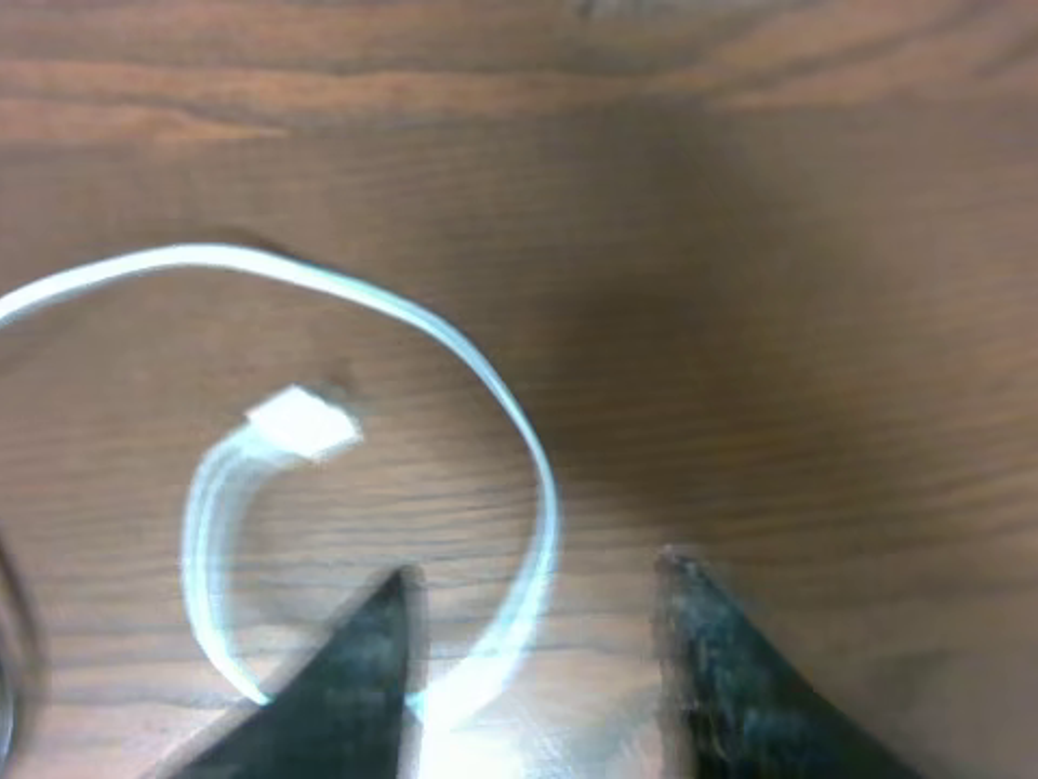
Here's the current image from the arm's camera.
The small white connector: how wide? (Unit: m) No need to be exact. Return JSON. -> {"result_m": 0.02}
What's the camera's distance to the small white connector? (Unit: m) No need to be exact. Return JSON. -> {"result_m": 0.21}
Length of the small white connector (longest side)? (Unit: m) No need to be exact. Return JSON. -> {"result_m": 0.03}
